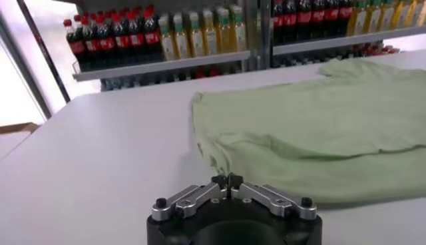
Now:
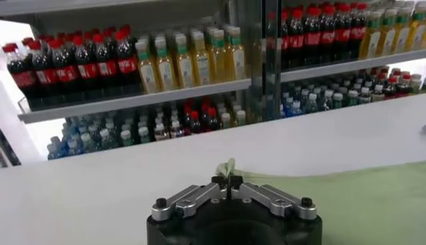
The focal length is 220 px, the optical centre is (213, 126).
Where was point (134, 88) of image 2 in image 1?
[157, 56]
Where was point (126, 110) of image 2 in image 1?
[150, 74]
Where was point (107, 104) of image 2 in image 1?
[136, 68]
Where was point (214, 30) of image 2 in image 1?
[221, 10]
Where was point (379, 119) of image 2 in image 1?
[313, 72]
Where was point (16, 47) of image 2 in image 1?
[71, 22]
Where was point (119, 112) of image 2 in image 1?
[144, 76]
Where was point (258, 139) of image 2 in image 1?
[233, 81]
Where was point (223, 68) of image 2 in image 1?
[228, 42]
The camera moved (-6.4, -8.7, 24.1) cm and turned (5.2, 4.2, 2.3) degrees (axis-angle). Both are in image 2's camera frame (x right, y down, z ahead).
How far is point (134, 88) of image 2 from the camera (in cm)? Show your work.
In image 1: (157, 56)
Lens distortion: small
Corrected for the turn = (157, 56) rotated by (-5.2, -4.2, -2.3) degrees = (139, 79)
Disparity in y = 79 - 88 = -9 px, too small to triangulate
Estimated depth ≈ 85.4 cm
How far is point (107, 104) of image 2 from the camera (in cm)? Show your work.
In image 1: (136, 68)
Lens distortion: small
Corrected for the turn = (136, 68) rotated by (-5.2, -4.2, -2.3) degrees = (117, 91)
Disparity in y = 91 - 104 = -13 px
Pixels from centre = 91 - 126 = -35 px
Depth = (focal length * move down - pixels from centre * move ahead) / disparity = (220 * (-8.7) - (-35) * 24.1) / (-13) = (-1914 - (-843.5)) / (-13) = -1070.5 / (-13) = 82.3 cm
